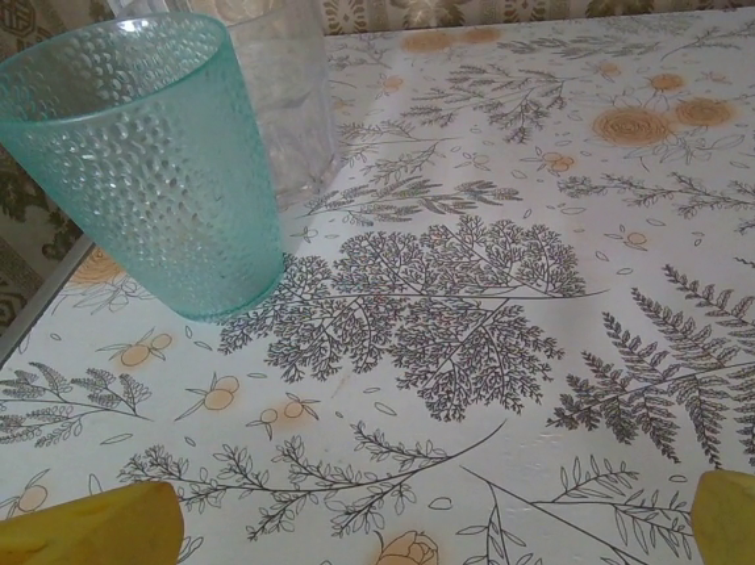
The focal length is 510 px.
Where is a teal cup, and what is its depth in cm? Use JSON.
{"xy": [146, 158], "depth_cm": 14.7}
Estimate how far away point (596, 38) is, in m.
0.36
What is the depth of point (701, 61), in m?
0.32
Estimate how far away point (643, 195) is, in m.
0.24
